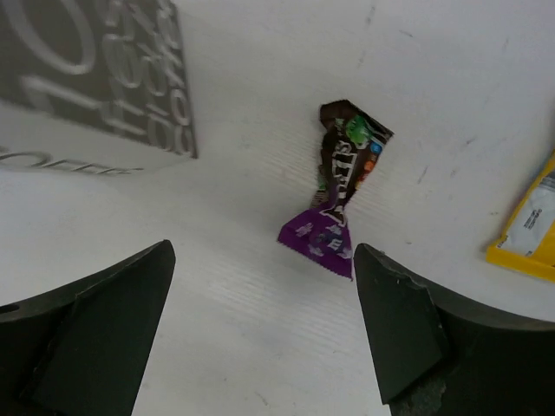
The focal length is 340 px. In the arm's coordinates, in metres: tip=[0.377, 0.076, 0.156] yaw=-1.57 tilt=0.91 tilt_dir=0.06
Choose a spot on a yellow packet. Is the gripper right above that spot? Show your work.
Yellow packet: pixel (525, 249)
Going straight down, the gripper lands at: (277, 240)
Error right in the image ≈ 0.178 m
Error up in the image ≈ -0.006 m
Image right, in the arm's axes = (cos(yaw), sin(yaw)) = (cos(-1.57), sin(-1.57)) = (0.001, -1.000)
Image up, in the arm's axes = (-sin(yaw), cos(yaw)) = (1.000, 0.001)
Move = error right × image right + error up × image up = 0.178 × (0.001, -1.000) + (-0.006) × (1.000, 0.001) = (-0.006, -0.178) m
New position = tip + move = (0.377, 0.076) + (-0.006, -0.178) = (0.371, -0.102) m
Length of the move = √((-0.006)² + (-0.178)²) = 0.178 m
Lined up (within 0.02 m)? 0.178 ≥ 0.02, so no
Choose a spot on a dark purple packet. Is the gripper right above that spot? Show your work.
Dark purple packet: pixel (355, 139)
Going straight down, the gripper lands at: (277, 240)
Error right in the image ≈ 0.055 m
Error up in the image ≈ 0.073 m
Image right, in the arm's axes = (cos(yaw), sin(yaw)) = (cos(-1.57), sin(-1.57)) = (0.001, -1.000)
Image up, in the arm's axes = (-sin(yaw), cos(yaw)) = (1.000, 0.001)
Move = error right × image right + error up × image up = 0.055 × (0.001, -1.000) + 0.073 × (1.000, 0.001) = (0.073, -0.055) m
New position = tip + move = (0.377, 0.076) + (0.073, -0.055) = (0.450, 0.021) m
Length of the move = √(0.073² + (-0.055)²) = 0.091 m
Lined up (within 0.02 m)? 0.091 ≥ 0.02, so no
